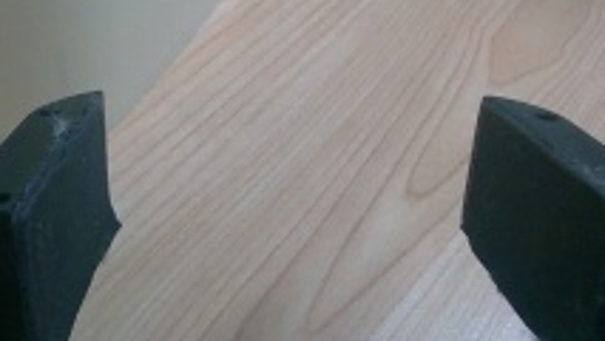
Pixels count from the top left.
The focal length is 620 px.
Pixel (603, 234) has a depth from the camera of 0.08 m.
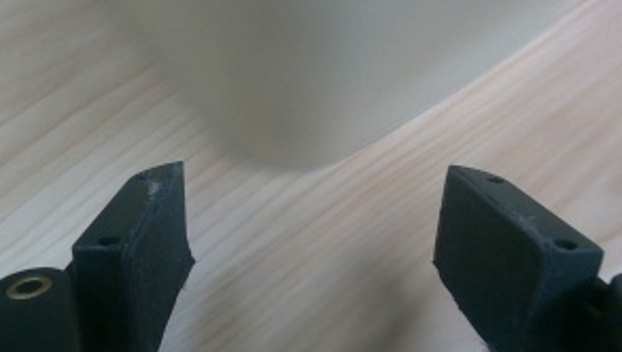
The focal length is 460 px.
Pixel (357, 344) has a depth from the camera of 0.11 m.
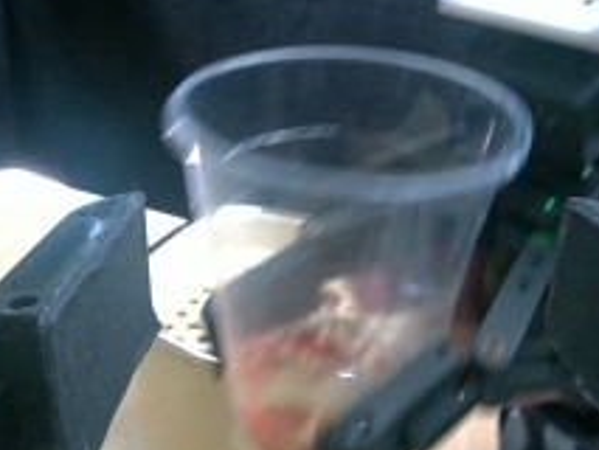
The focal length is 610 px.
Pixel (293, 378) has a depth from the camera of 0.15 m.
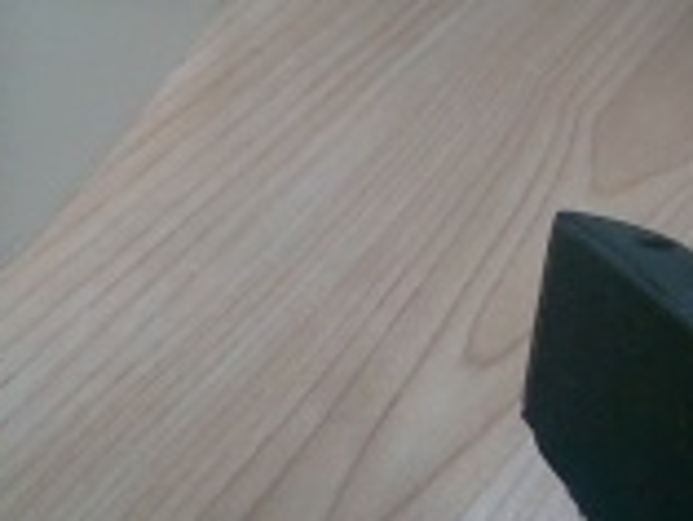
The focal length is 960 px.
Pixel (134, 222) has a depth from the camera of 0.18 m.
